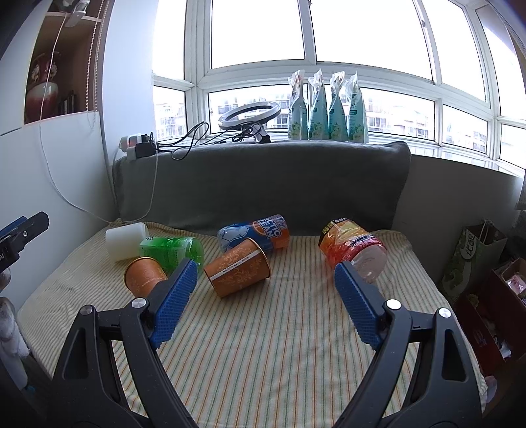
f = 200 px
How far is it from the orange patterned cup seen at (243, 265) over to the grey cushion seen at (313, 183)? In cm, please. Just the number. 24.7
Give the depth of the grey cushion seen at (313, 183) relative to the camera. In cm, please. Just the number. 43.3
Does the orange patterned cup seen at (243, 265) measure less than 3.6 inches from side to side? Yes
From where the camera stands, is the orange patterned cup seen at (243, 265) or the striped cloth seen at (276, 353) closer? striped cloth
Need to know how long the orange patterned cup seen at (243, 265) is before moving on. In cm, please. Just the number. 8.6
